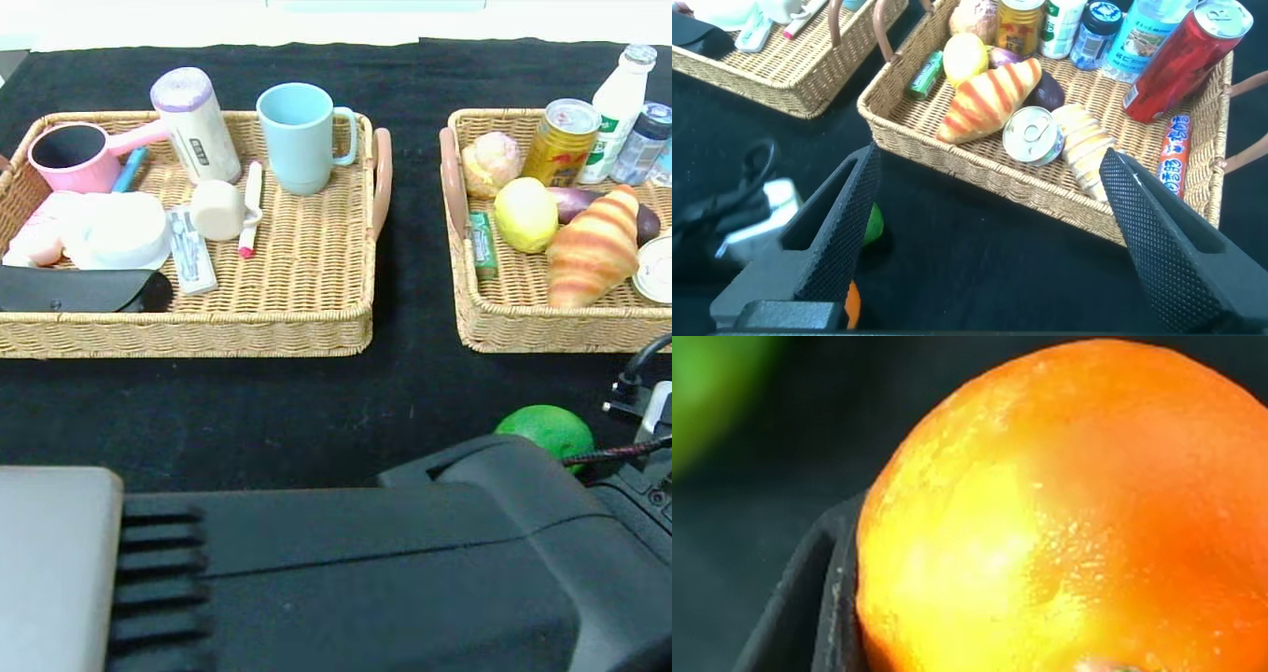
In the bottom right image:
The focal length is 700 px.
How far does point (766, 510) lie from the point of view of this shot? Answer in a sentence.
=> The camera is 14.9 centimeters from point (766, 510).
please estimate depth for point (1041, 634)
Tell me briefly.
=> 7.7 centimeters or so.
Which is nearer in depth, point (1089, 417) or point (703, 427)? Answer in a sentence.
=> That's point (1089, 417).
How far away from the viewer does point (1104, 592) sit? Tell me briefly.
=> Depth: 7.6 centimeters.
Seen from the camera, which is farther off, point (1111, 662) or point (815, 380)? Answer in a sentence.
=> That would be point (815, 380).
